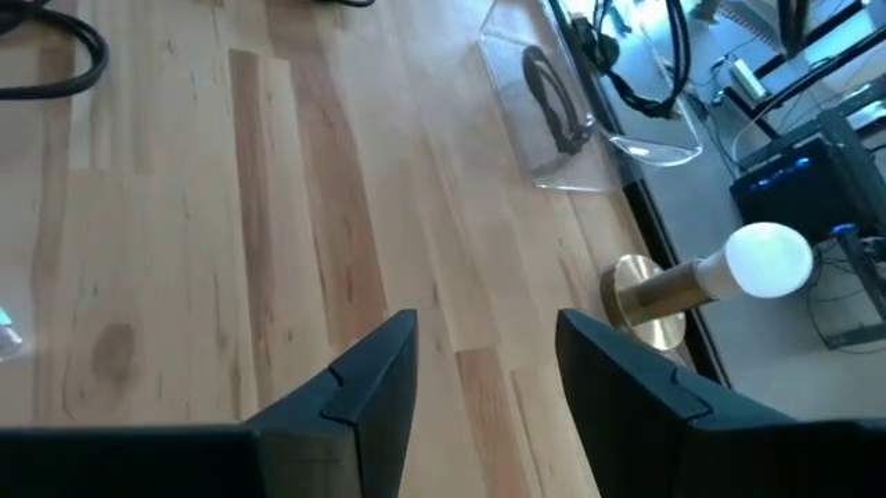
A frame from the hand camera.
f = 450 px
If the lamp at 720,277 were slid to the bin at 582,118, which way would it move in the image, down or up?
up
Which way along the image's horizontal axis does the bin at 582,118 need to go to meet the lamp at 720,277? Reply with left or right.
right
